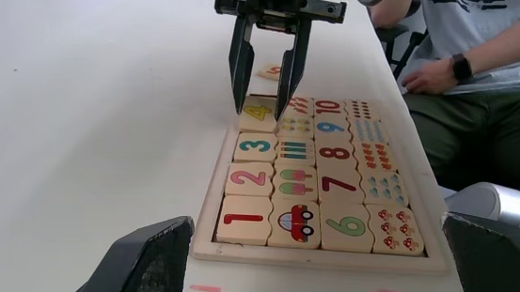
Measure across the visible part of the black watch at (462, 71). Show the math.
Actual span ~ 6.8 cm
Endpoints: (457, 55), (466, 82)
Span in pixels = sqrt((466 - 457)**2 + (82 - 55)**2) = 28 px
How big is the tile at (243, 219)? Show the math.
Actual span ~ 2.7 cm
Endpoints: (220, 218), (268, 221)
Span in pixels = sqrt((268 - 220)**2 + (221 - 218)**2) = 48 px
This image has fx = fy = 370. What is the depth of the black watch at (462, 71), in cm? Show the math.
Distance from the camera = focal length * actual span / span in pixels = 370 * 6.8 / 28 = 89.9 cm
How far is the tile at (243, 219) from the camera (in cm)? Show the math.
Distance from the camera = focal length * actual span / span in pixels = 370 * 2.7 / 48 = 20.8 cm
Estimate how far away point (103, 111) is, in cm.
29.8
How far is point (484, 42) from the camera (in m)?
0.943
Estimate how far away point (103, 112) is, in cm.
29.6
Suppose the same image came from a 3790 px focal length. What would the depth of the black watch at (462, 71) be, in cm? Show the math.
Distance from the camera = focal length * actual span / span in pixels = 3790 * 6.8 / 28 = 920.4 cm
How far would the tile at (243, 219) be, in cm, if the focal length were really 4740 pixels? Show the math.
Distance from the camera = focal length * actual span / span in pixels = 4740 * 2.7 / 48 = 266.6 cm
